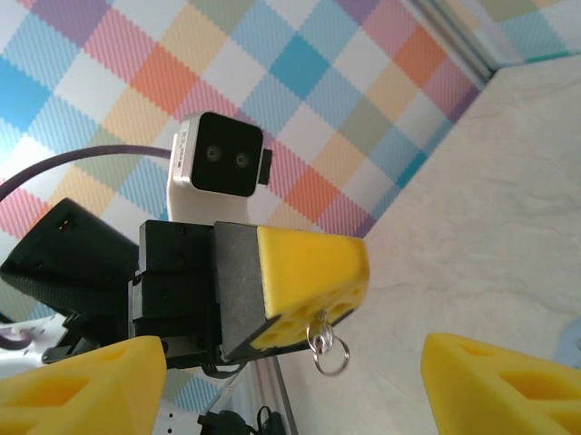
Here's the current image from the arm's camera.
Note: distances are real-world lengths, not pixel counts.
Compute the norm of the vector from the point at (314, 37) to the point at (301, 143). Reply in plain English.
That's roughly 19.4cm.

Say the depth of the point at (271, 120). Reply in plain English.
It's about 67.8cm away.

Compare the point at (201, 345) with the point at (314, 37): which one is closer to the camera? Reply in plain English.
It's the point at (201, 345).

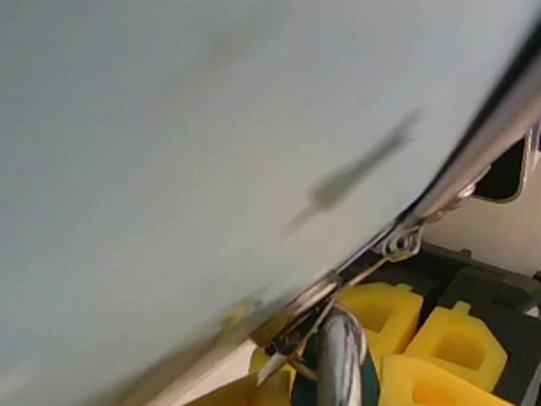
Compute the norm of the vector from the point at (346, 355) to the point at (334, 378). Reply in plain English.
That's roughly 0.3cm.

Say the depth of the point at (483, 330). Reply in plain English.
It's about 15.3cm away.

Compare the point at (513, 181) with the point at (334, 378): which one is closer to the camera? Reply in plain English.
It's the point at (334, 378).

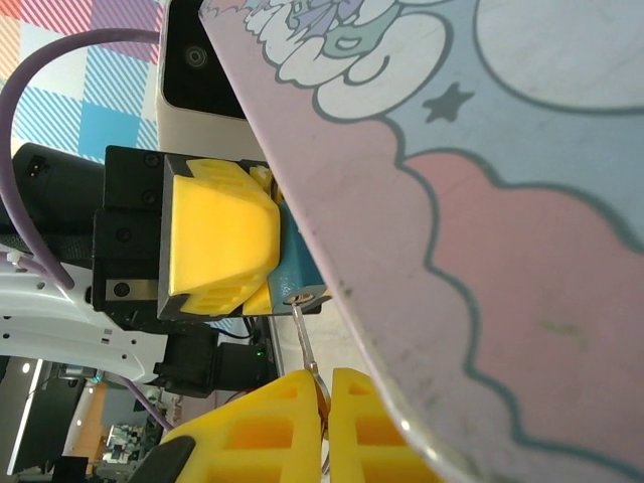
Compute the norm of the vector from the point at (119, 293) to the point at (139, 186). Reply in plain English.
That's roughly 4.6cm.

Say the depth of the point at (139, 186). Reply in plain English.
It's about 15.4cm away.

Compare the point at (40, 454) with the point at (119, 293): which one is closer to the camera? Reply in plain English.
It's the point at (119, 293).

